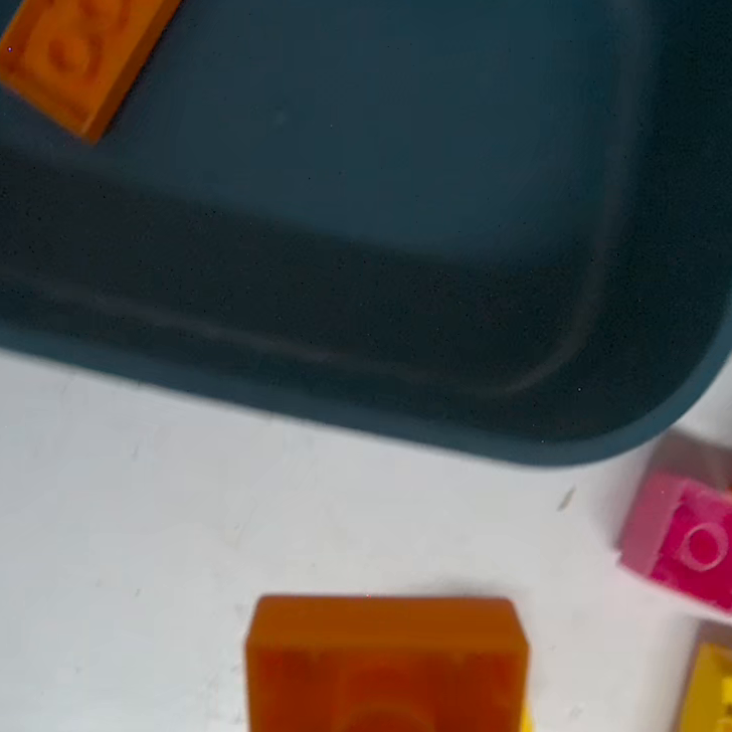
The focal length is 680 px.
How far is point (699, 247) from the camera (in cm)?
17.2
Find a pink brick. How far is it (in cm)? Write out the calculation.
Position in the image: (691, 540)
Opposite edges: (671, 588), (713, 491)
Size in the image = √((713 - 671)² + (588 - 491)²) = 106 px
Physical size ≈ 3.0 cm
Depth = focal length × physical size / size in the image = 680 × 3.0 / 106 = 19.2 cm
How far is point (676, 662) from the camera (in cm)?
23.1
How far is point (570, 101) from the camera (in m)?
0.214
